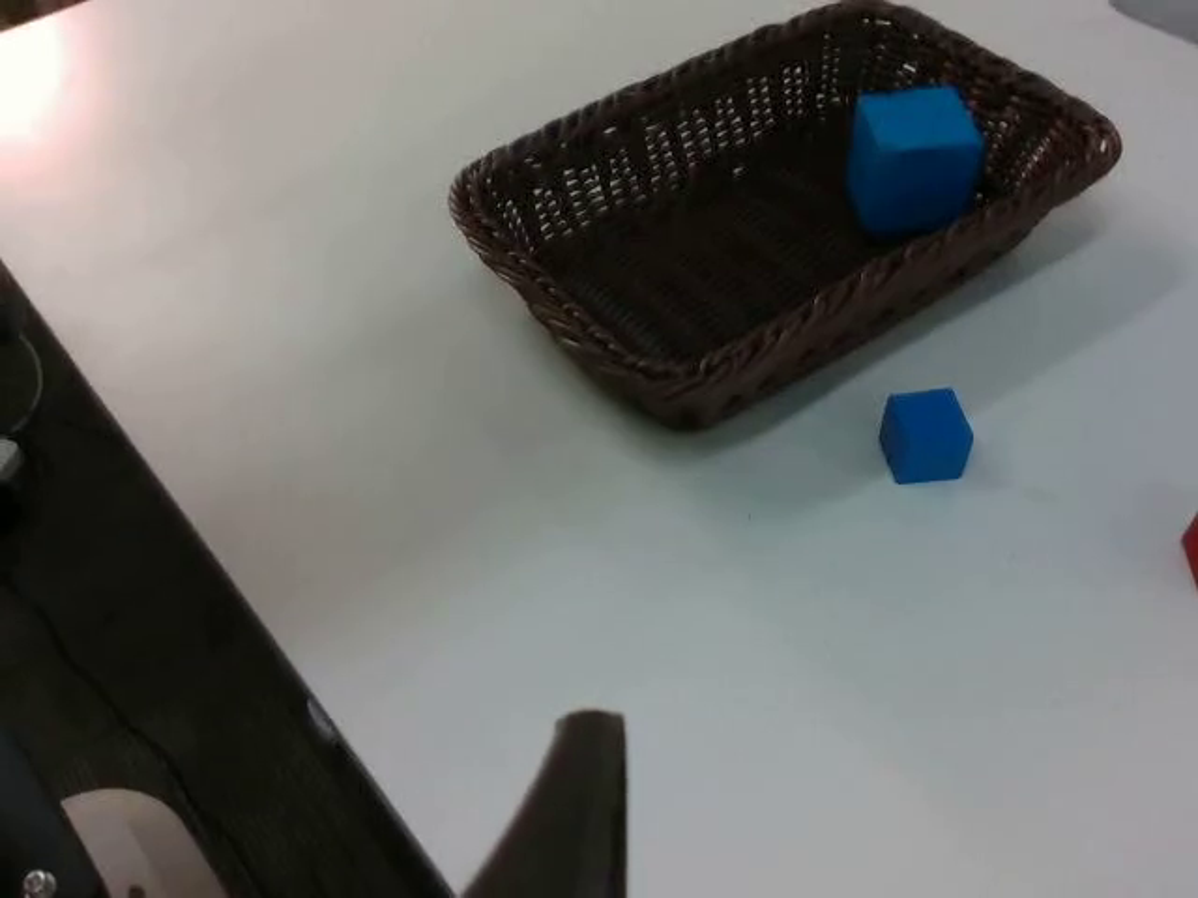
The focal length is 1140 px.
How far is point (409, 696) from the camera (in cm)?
45.1
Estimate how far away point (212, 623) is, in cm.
139.9
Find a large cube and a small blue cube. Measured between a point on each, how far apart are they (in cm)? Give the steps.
Large cube: at (914, 158), depth: about 56.4 cm
Small blue cube: at (925, 433), depth: about 49.5 cm
Gap in the image plane: about 13.9 cm
Depth gap = 56.4 - 49.5 = 6.9 cm
Total distance = sqrt(gap in the image plane^2 + depth gap^2) = sqrt(13.9^2 + 6.9^2) = 15.5 cm
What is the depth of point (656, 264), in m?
0.602
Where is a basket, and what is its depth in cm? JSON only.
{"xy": [620, 354], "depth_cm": 48.6}
